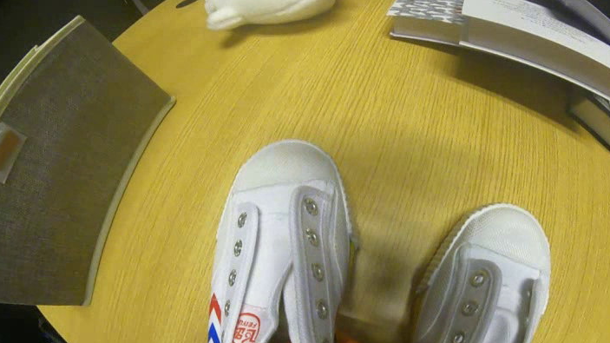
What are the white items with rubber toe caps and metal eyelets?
Canvas shoes

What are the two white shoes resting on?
A yellowish table

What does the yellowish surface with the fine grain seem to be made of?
Wood

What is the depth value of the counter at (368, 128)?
About 8.8 inches

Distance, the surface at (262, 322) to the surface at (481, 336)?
About 4.1 inches

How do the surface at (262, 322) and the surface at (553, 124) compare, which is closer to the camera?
The surface at (262, 322)

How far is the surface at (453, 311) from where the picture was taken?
About 4.5 inches

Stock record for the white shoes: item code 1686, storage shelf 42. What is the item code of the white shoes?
The item code of the white shoes is 1686.

